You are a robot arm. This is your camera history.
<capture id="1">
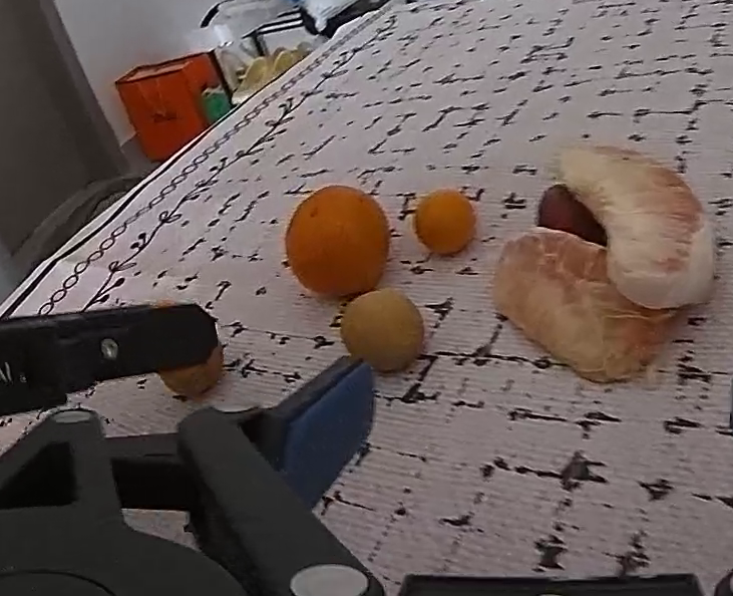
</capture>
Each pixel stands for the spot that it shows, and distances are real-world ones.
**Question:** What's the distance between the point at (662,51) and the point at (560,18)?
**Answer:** 11.3 cm.

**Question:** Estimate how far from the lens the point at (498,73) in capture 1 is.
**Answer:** 40.7 cm.

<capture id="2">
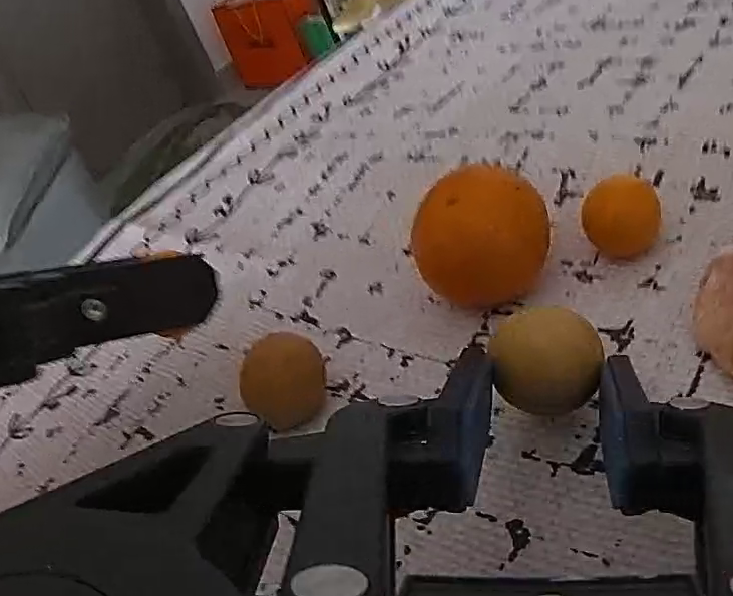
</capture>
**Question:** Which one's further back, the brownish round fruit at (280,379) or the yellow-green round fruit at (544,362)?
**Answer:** The brownish round fruit.

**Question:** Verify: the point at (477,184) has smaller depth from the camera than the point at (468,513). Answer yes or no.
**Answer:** No.

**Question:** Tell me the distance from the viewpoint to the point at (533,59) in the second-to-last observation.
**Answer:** 40.5 cm.

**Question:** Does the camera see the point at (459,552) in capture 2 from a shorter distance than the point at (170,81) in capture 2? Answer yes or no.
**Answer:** Yes.

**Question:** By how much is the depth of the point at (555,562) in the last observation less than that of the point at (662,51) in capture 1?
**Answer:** 19.7 cm.

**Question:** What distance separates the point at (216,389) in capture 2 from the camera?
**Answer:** 24.5 cm.

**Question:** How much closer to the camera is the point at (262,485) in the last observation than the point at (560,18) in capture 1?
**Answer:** 35.3 cm.

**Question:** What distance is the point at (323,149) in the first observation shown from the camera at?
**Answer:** 40.5 cm.

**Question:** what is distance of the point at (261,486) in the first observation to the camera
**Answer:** 8.1 cm.

